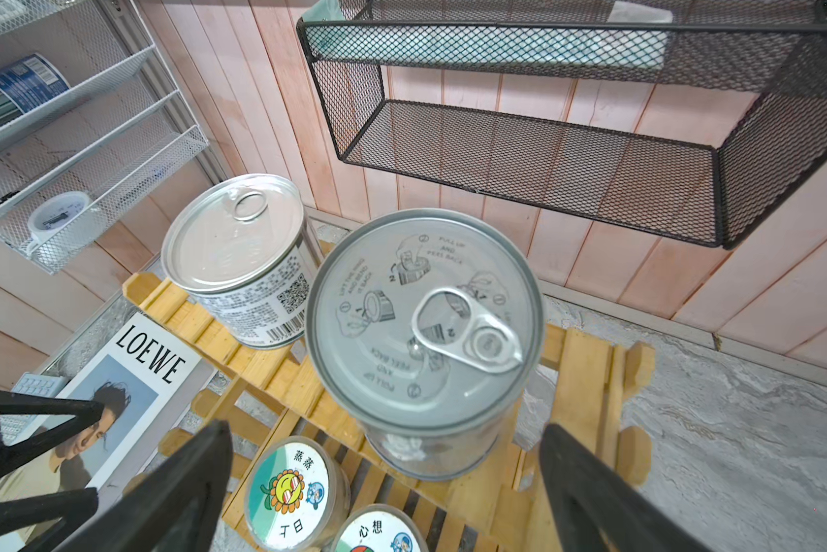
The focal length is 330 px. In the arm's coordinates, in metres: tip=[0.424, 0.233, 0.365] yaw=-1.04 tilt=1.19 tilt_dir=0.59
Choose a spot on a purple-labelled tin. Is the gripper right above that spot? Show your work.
Purple-labelled tin: pixel (424, 319)
Spot straight below the gripper: (406, 480)
Offset right in the image: about 0.013 m
Offset up in the image: about 0.032 m
Image right, in the arm's axes = (cos(yaw), sin(yaw)) = (cos(-1.04), sin(-1.04)) = (0.506, -0.862)
Image up, in the arm's axes = (-sin(yaw), cos(yaw)) = (0.862, 0.506)
Move = offset right * image right + offset up * image up = 0.013 * (0.506, -0.862) + 0.032 * (0.862, 0.506) = (0.034, 0.005) m
New position = tip + move = (0.424, 0.233) + (0.034, 0.005) = (0.458, 0.238) m
Length of the move = sqrt(0.034^2 + 0.005^2) = 0.034 m
Lined up (within 0.02 m)? 0.034 >= 0.02, so no
